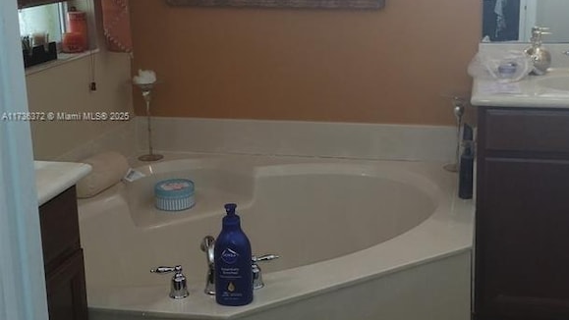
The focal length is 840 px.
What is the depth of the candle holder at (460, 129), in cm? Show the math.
Edges: (461, 96), (452, 172)
Real size ≈ 28.3 cm
Size in pixels = sqrt((461 - 452)^2 + (172 - 96)^2) = 77 px
Depth = focal length * real size / size in pixels = 840 * 28.3 / 77 = 308.7 cm
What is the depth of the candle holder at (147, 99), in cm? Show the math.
Edges: (146, 83), (151, 164)
Real size ≈ 33.2 cm
Size in pixels = sqrt((151 - 146)^2 + (164 - 83)^2) = 81 px
Depth = focal length * real size / size in pixels = 840 * 33.2 / 81 = 344.3 cm
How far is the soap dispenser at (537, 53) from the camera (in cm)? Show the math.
Edges: (536, 26), (539, 75)
Real size ≈ 18.0 cm
Size in pixels = sqrt((539 - 536)^2 + (75 - 26)^2) = 49 px
Depth = focal length * real size / size in pixels = 840 * 18.0 / 49 = 308.6 cm
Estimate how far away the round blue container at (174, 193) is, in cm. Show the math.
Edges: (154, 195), (195, 195)
Real size ≈ 15.2 cm
Size in pixels = 195 - 154 = 41 px
Depth = focal length * real size / size in pixels = 840 * 15.2 / 41 = 311.4 cm
